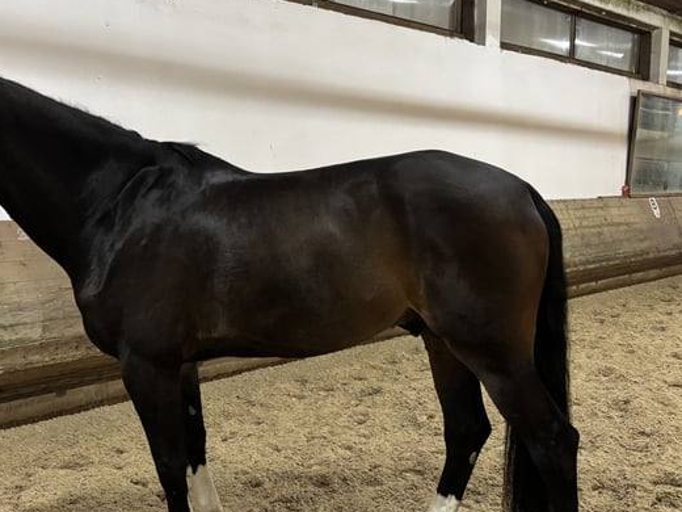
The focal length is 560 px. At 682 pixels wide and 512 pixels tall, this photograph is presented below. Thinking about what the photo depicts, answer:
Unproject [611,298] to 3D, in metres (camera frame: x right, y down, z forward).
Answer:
(2.57, 0.42, 5.59)

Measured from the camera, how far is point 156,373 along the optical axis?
147 cm

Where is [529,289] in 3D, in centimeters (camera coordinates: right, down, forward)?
(50, 9, 154)

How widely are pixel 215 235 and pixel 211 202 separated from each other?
110 millimetres

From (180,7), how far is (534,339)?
2786mm

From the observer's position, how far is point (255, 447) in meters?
2.42

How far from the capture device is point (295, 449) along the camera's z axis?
2398 millimetres

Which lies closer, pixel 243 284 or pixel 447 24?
pixel 243 284

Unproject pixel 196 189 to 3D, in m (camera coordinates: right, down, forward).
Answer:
(-0.43, -0.19, 1.60)

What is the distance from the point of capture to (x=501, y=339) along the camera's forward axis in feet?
4.83

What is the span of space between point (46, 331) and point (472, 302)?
2146mm

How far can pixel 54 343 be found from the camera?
264 cm

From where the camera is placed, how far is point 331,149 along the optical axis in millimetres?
4121

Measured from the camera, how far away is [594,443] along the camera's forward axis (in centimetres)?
248

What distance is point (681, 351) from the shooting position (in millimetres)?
3838

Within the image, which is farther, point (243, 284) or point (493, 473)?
point (493, 473)

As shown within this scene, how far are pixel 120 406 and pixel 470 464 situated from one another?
1.95 meters

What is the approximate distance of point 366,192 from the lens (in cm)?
155

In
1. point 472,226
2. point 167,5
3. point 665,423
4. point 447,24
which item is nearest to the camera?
point 472,226

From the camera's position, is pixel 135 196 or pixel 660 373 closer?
pixel 135 196

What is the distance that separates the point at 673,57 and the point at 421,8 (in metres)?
5.01

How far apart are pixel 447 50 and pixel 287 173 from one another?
374 cm

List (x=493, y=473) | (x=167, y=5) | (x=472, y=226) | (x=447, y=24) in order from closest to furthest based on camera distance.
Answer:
(x=472, y=226) → (x=493, y=473) → (x=167, y=5) → (x=447, y=24)
